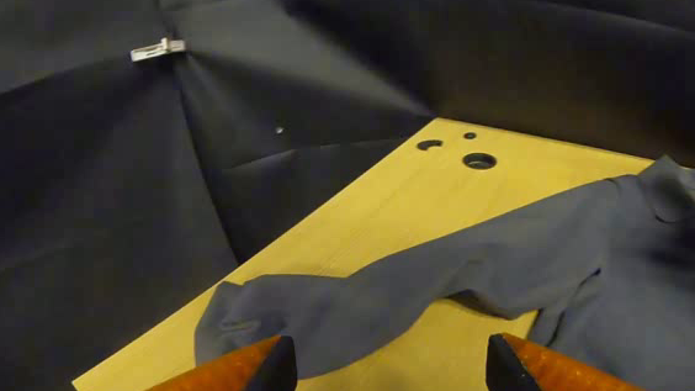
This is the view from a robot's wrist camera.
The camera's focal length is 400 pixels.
Can you tell how far the black cloth wall near [94, 122] is from the camera (cm)?

56.3 cm

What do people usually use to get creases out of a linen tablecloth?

A hot iron or a steamer

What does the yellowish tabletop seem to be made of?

It seems to be made of wood or a wood-look board.

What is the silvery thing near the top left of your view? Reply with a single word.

Clip

How far does the black cloth wall near [94, 122] sit from the dark grey long-sleeved shirt near [685, 295] (cm)?

85.3 cm

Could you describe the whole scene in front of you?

A dark grey garment lies across a yellowish tabletop, with one sleeve stretched out towards the left. Black sheeting hangs behind the table, and two orange-and-black gripper fingers reach in from the bottom edge.

Pixel [620, 146] — depth (cm)?

52.0 cm

